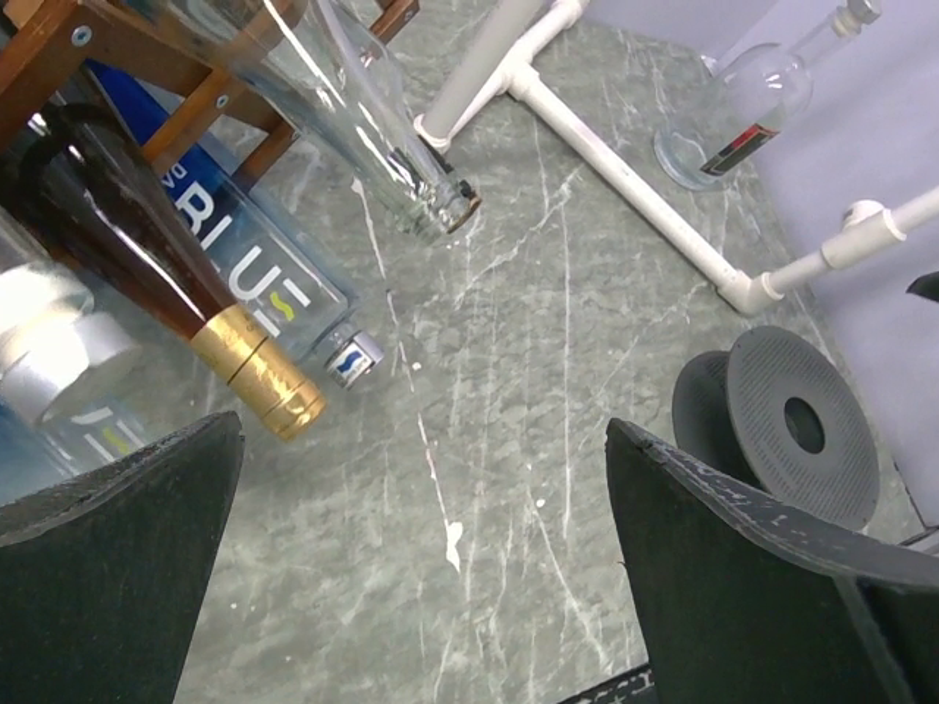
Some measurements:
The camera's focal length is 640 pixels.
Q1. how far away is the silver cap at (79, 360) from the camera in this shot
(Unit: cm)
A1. 15.2

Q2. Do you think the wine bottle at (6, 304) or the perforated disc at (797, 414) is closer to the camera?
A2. wine bottle

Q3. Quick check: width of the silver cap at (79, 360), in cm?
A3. 2.1

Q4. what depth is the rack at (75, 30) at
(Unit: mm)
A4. 206

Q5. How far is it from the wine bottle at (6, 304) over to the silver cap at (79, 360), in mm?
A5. 23

